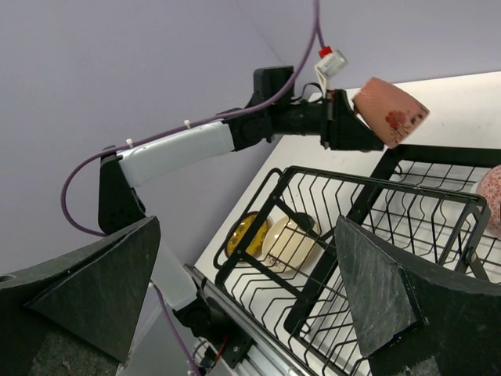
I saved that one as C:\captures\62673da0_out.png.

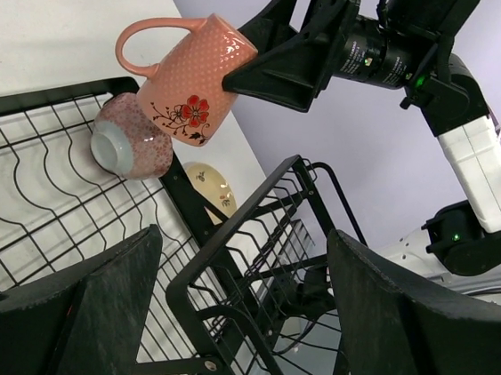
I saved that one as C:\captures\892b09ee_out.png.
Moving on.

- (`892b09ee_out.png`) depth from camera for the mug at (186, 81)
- It's about 29.3 cm away.
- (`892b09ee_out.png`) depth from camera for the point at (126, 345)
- 11.1 cm from the camera.
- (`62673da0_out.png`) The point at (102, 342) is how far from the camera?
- Roughly 9.6 cm.
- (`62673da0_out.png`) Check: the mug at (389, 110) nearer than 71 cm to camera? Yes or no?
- Yes.
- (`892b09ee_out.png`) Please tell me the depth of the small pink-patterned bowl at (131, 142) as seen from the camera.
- 41.5 cm, roughly.
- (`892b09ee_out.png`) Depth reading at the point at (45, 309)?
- Maybe 7.0 cm.
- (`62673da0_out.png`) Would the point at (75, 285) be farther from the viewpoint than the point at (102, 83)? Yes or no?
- No.
